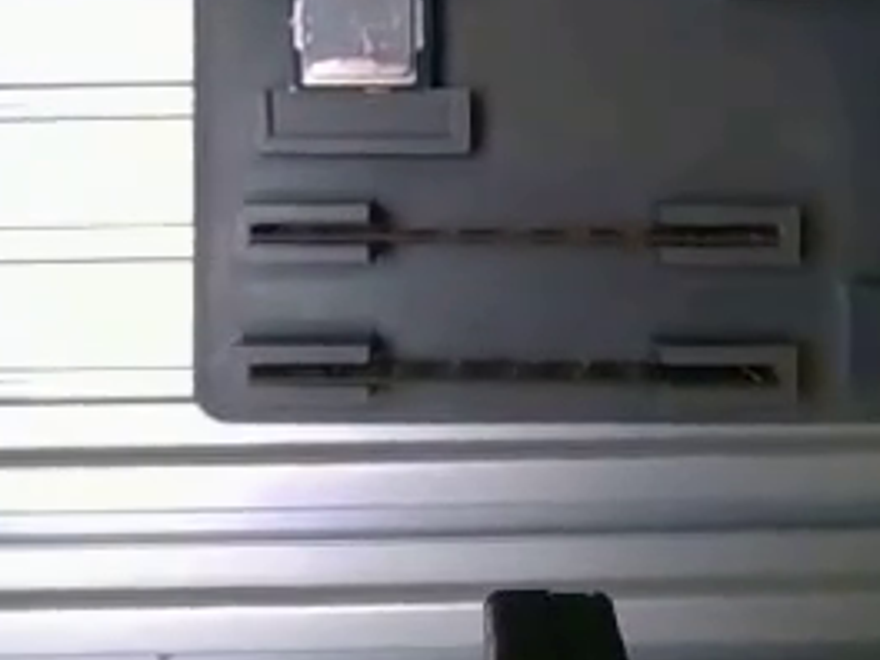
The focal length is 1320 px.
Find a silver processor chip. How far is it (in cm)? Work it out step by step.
Pixel: (358, 5)
Endpoints: (295, 23), (425, 23)
Span in pixels = 425 − 295 = 130 px
Real span ≈ 3.4 cm
Depth = focal length × real span / span in pixels = 1320 × 3.4 / 130 = 34.5 cm
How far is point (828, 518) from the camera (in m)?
0.367
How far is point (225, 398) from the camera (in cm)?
35.7
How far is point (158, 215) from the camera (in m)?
0.363
